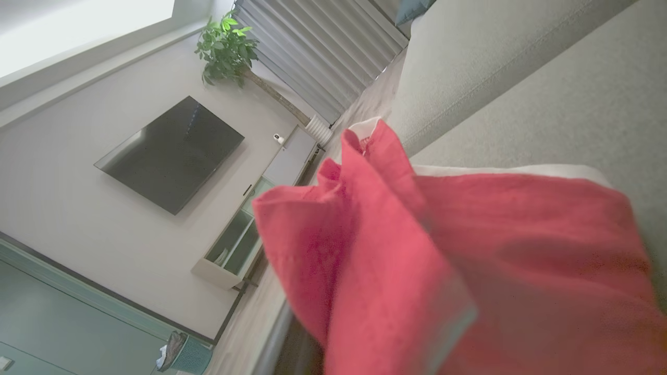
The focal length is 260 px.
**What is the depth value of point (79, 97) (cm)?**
219.9

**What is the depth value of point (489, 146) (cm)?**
26.0

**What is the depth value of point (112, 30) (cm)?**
232.3

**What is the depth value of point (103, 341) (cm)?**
202.9

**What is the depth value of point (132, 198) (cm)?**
213.1

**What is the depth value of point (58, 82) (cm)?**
210.2

